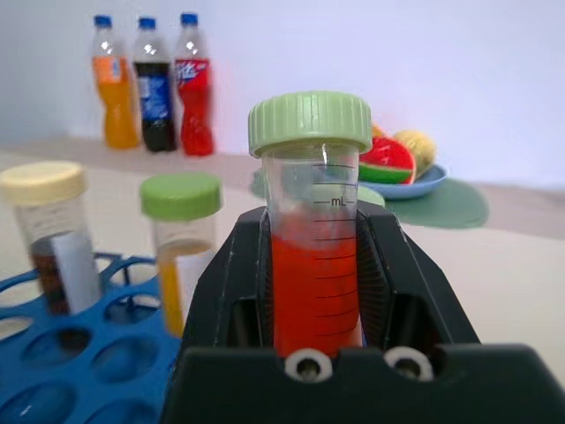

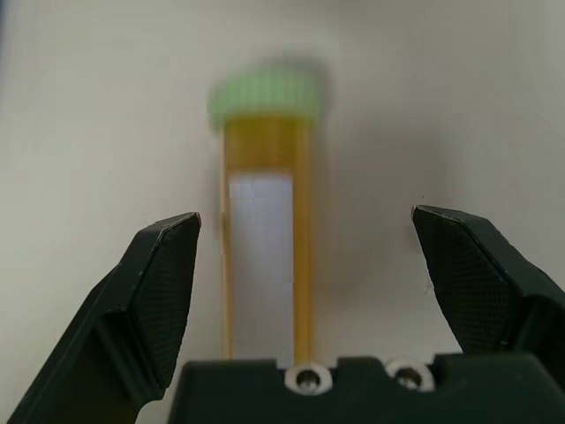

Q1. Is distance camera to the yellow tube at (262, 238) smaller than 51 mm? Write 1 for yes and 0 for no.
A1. 0

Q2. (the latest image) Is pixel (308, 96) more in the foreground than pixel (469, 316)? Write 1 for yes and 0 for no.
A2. 0

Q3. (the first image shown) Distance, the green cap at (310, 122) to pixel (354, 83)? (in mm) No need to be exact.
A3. 556 mm.

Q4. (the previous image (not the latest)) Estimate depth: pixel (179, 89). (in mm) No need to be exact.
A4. 649 mm.

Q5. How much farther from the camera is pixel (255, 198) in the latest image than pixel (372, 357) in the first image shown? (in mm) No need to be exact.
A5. 40 mm.

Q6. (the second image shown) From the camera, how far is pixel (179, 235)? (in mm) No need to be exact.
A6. 84 mm.

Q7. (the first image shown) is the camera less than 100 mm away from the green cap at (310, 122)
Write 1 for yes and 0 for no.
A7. 1

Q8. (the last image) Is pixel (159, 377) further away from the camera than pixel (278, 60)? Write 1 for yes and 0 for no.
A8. 0

